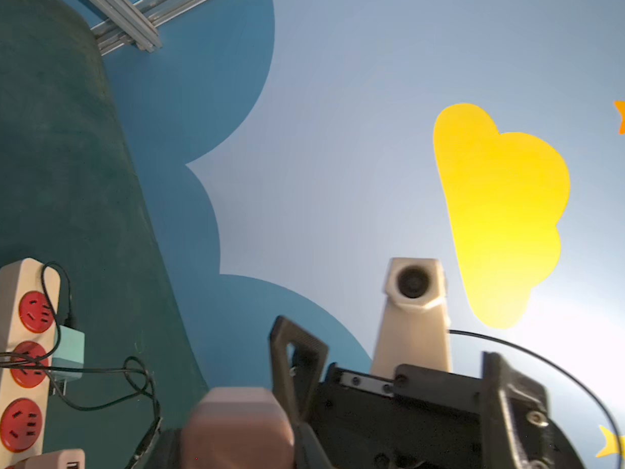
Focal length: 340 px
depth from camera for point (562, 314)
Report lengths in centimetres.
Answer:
Around 59.3 centimetres.
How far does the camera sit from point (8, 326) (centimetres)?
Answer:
Around 23.6 centimetres.
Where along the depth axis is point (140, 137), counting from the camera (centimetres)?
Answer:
Around 56.5 centimetres.
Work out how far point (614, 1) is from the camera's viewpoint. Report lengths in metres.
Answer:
Around 0.541 metres.
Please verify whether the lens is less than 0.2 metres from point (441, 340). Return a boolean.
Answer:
False
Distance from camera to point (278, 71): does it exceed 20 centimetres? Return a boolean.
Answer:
True
